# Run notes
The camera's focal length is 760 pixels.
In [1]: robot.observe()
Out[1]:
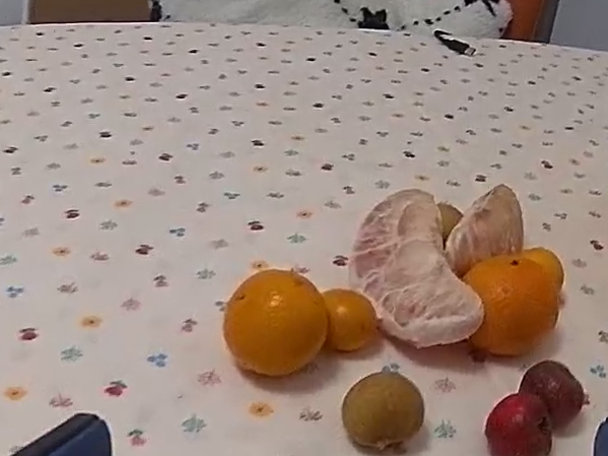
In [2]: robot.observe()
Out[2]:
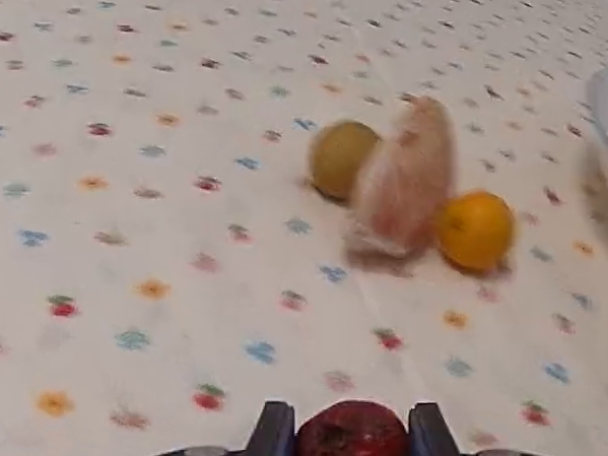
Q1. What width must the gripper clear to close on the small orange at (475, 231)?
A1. 0.024 metres.

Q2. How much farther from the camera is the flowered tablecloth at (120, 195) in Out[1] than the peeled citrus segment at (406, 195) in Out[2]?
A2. 0.136 metres.

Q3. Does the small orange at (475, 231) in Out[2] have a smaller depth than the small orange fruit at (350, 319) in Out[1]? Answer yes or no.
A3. Yes.

